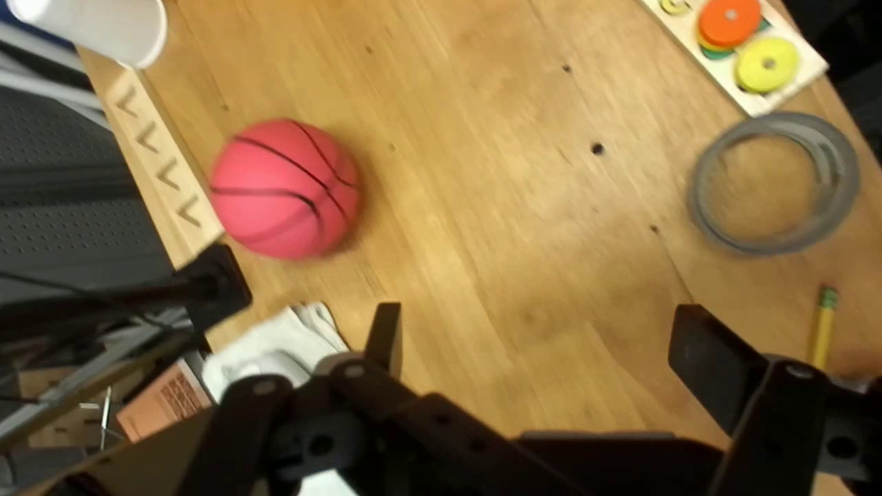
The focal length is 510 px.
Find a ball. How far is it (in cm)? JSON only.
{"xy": [286, 197], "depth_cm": 37.4}
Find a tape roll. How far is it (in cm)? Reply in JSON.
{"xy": [801, 128], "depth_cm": 32.3}
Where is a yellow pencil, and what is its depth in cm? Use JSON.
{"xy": [828, 302], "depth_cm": 35.3}
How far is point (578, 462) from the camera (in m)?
0.089
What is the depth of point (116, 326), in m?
1.790
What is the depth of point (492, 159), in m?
0.432
